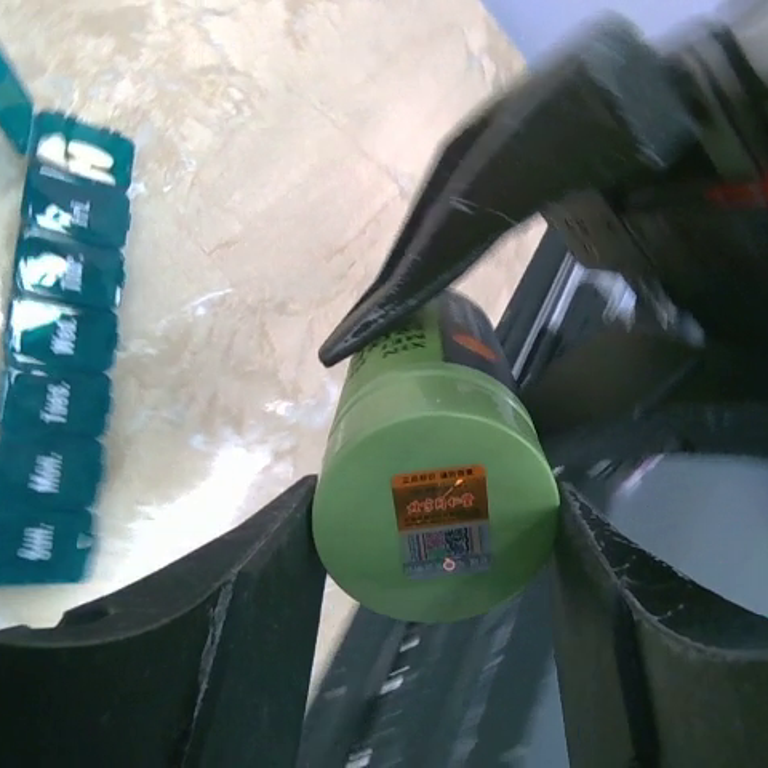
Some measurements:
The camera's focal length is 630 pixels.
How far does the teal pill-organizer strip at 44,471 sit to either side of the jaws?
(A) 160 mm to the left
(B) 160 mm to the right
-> A
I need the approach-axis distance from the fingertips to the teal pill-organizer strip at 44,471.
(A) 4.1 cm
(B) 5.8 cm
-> B
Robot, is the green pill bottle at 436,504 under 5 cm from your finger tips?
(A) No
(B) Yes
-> B
